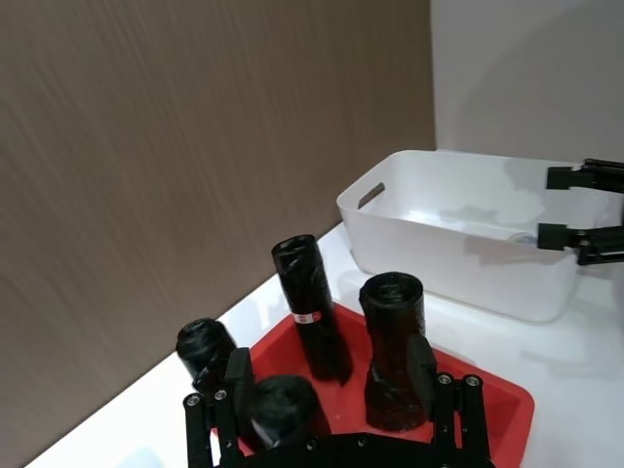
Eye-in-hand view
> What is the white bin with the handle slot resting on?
It is resting on a white surface.
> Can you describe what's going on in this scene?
A black gripper reaches over a red tray where several black rolls are gathered, while another black gripper is visible at the right edge near a white plastic bin. Everything is set on a white surface, with a brownish panel and a pale wall behind.
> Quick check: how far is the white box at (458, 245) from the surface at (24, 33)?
Roughly 0.466 m
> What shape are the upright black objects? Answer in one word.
Cylindrical
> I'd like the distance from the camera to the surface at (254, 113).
Roughly 0.523 m
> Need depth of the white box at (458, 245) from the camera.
Roughly 0.426 m
